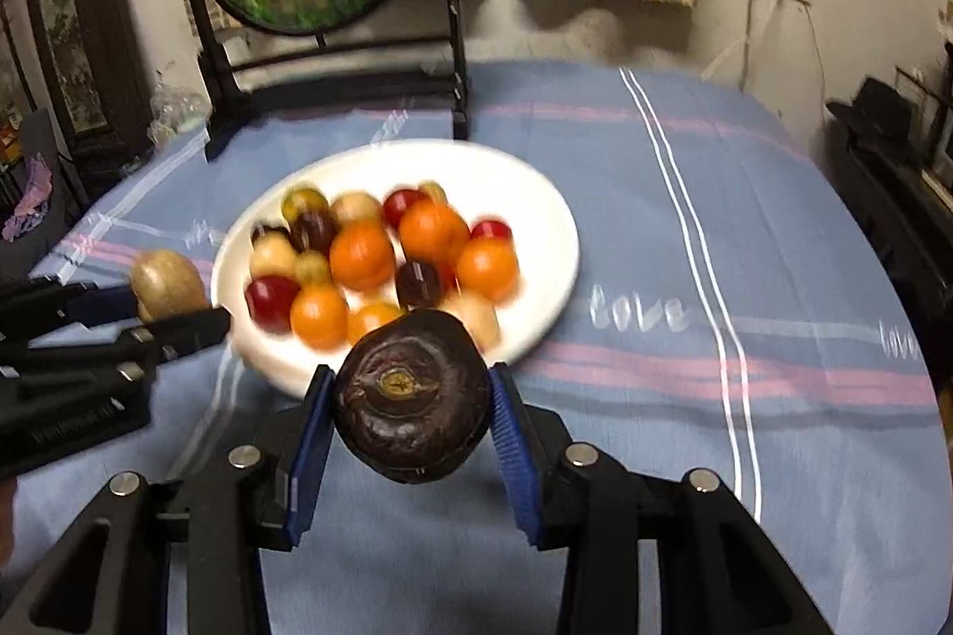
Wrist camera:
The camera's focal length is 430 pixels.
the wrinkled dark fruit at <411, 391>, width
Measure in mm. Digits only. Answer: 43
Camera-to-wrinkled dark fruit at <411, 391> range in mm? Digits only. Answer: 106
